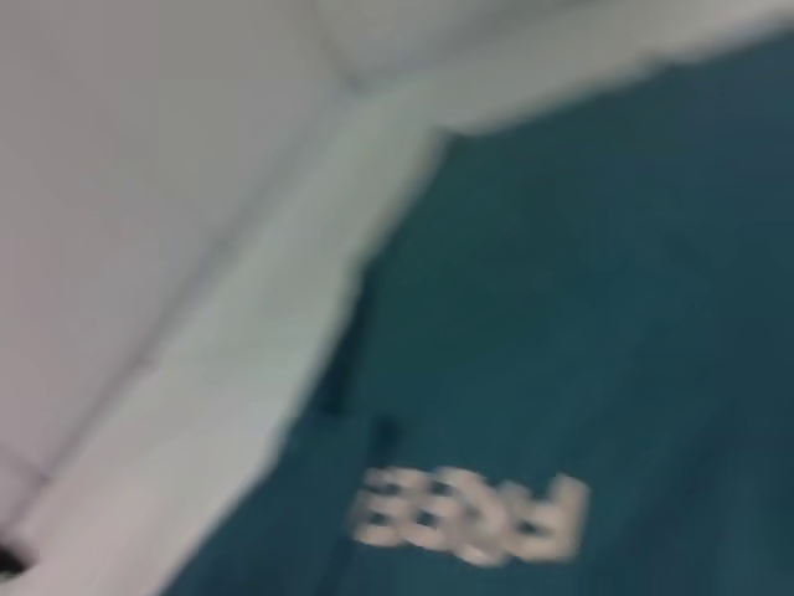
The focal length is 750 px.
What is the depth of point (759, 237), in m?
0.440
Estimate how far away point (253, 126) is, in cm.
118.7
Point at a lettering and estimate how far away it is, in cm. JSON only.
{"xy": [472, 512], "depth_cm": 43.1}
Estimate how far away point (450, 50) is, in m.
1.019
